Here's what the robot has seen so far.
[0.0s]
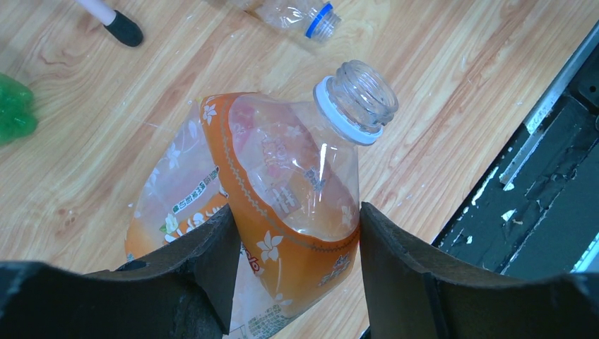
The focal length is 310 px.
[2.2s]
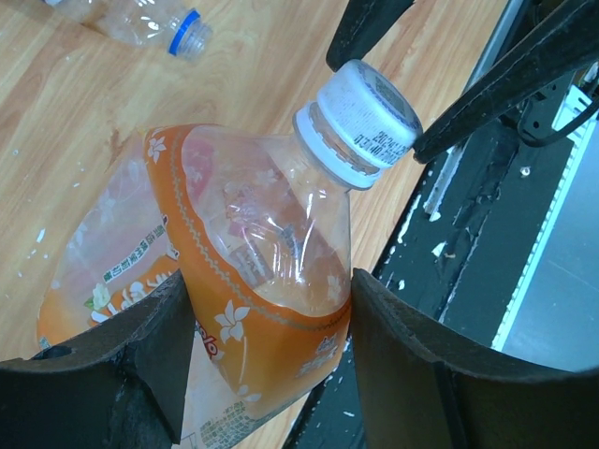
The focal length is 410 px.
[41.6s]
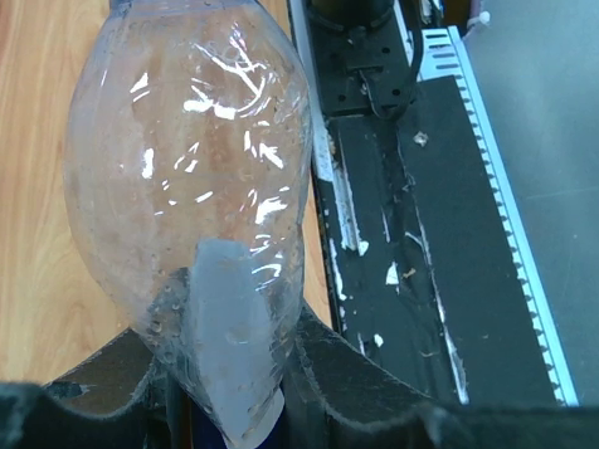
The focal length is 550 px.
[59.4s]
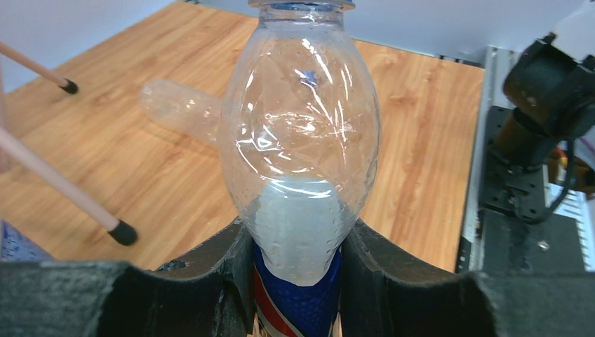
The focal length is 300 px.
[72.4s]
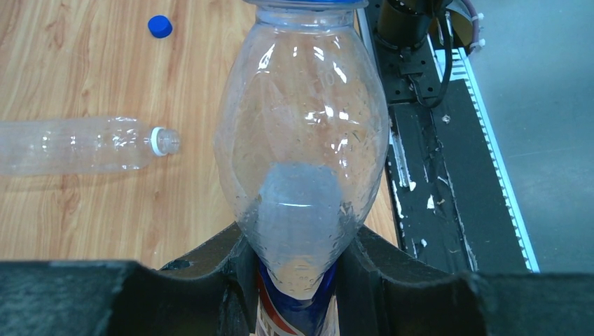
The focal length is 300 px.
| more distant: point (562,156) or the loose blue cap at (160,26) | the loose blue cap at (160,26) |
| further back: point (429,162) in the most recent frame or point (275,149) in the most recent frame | point (429,162) in the most recent frame |
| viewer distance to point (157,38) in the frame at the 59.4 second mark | 61.1cm |
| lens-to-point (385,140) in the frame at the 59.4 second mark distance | 42.4cm |
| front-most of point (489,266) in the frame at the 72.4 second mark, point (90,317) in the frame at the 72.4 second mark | point (90,317) in the frame at the 72.4 second mark |
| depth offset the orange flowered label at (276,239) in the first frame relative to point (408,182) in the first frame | -16.4cm |
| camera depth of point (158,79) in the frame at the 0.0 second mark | 26.4cm |
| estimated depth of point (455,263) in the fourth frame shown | 31.0cm |
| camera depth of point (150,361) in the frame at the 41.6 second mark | 8.6cm |
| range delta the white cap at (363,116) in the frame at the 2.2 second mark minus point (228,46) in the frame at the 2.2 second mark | -18.4cm |
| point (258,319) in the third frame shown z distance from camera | 8.1cm |
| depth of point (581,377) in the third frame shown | 34.1cm |
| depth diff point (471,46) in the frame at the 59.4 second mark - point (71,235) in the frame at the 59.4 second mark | 28.8cm |
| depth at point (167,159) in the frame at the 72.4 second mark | 35.5cm |
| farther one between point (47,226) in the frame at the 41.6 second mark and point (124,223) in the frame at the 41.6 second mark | point (47,226) in the frame at the 41.6 second mark |
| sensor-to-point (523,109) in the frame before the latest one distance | 32.3cm |
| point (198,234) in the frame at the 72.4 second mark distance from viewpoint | 32.5cm |
